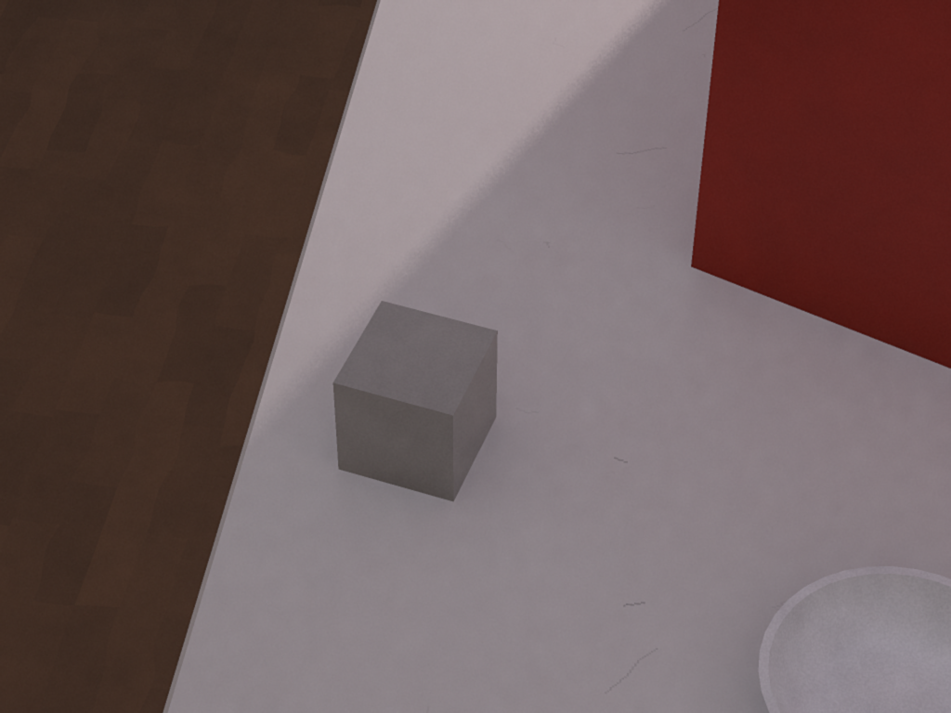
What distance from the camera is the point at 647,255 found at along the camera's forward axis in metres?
0.787

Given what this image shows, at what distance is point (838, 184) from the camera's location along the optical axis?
719 mm

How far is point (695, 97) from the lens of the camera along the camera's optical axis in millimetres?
857

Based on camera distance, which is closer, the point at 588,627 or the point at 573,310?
the point at 588,627

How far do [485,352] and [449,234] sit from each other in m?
0.116

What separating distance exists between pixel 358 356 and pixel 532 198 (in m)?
0.151

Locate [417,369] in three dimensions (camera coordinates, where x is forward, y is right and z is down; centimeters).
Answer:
(68.3, -1.9, 0.4)

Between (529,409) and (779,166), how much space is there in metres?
0.123

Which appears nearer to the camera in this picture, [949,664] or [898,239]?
[949,664]

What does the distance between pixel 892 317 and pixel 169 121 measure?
1491 millimetres

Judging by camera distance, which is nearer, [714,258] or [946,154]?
[946,154]

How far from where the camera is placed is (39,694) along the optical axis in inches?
63.93

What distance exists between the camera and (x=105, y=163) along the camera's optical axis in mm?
2091

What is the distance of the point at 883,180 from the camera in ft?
2.321

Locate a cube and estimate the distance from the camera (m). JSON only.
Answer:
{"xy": [416, 400], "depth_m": 0.673}

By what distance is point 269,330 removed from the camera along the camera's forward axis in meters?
1.919

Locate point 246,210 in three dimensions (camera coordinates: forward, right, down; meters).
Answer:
(2.040, -0.226, -0.144)

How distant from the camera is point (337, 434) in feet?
2.282
